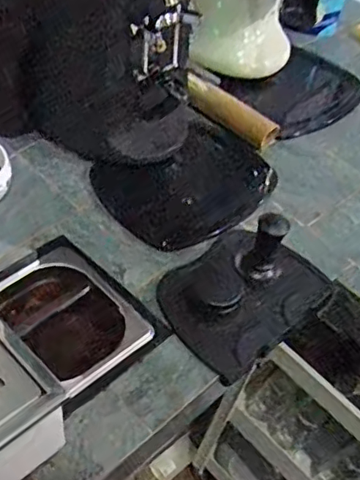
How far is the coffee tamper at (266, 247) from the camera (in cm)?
67.2
